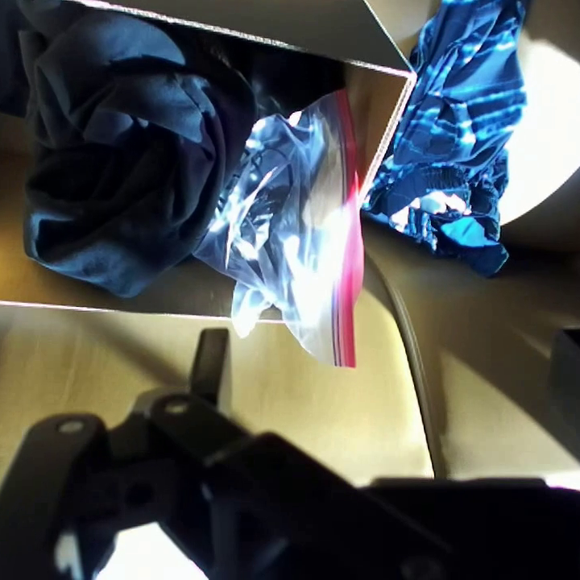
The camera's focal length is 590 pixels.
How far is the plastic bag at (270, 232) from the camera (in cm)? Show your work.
Real size ≈ 16.3 cm
Edge pixels: (204, 237), (360, 227)
Size in pixels = √((360 - 204)² + (237 - 227)²) = 156 px
Distance from the camera = focal length · real size / size in pixels = 590 · 16.3 / 156 = 61.6 cm
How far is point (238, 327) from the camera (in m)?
0.67
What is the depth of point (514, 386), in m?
0.90
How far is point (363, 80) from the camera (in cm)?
55.4
